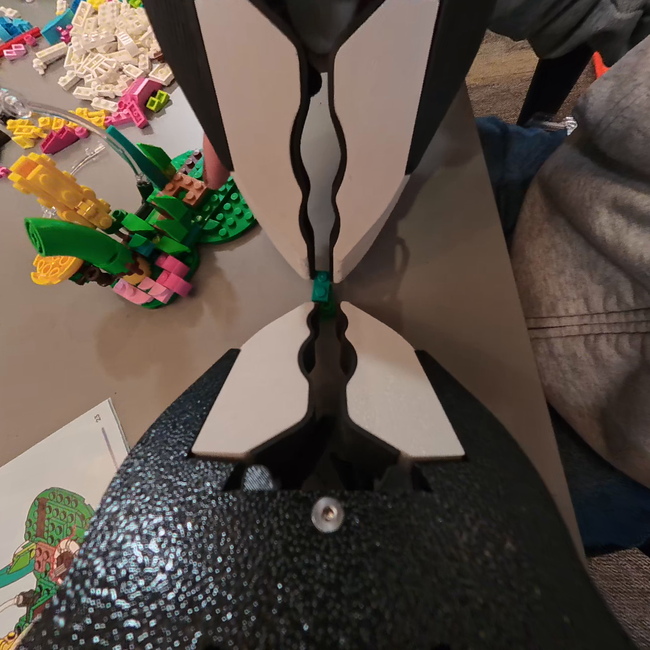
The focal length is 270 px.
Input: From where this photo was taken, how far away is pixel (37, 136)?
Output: 20 cm
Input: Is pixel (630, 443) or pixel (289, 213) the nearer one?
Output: pixel (289, 213)
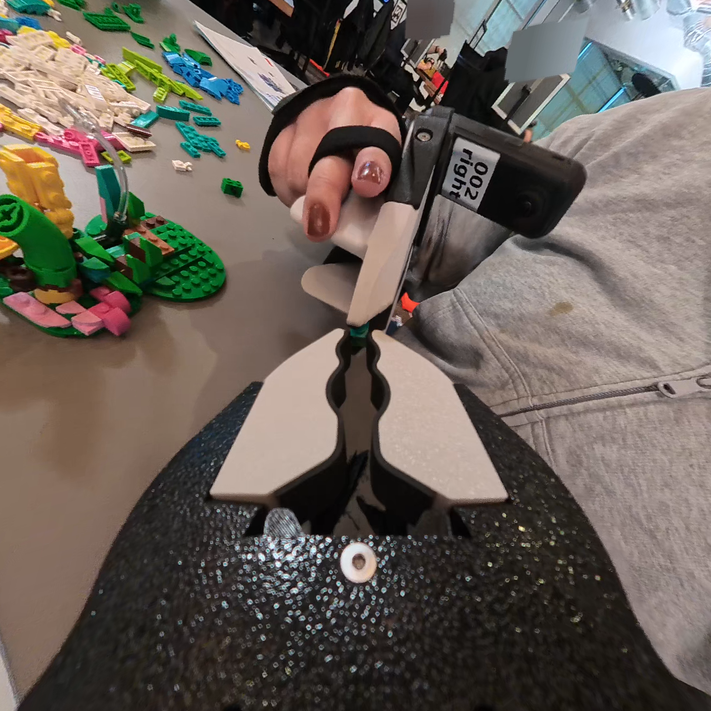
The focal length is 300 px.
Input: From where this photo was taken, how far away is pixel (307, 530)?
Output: 15 cm
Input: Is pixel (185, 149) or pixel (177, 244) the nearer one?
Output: pixel (177, 244)
